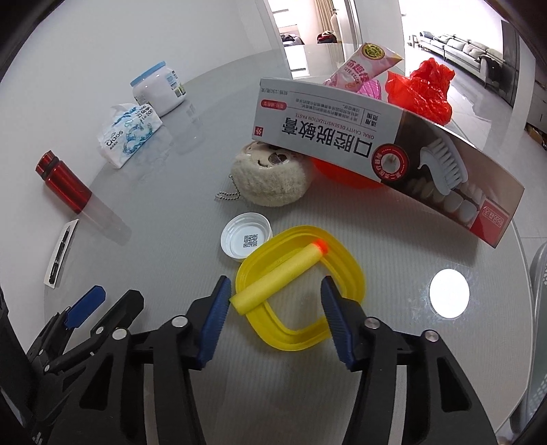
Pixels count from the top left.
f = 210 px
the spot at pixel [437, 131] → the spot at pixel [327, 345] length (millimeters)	149
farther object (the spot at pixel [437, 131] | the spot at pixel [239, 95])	spot at pixel [239, 95]
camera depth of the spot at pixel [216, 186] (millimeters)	221
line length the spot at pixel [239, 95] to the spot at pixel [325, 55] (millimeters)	339
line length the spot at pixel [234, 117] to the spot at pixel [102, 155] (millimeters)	343
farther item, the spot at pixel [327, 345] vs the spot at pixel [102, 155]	spot at pixel [102, 155]
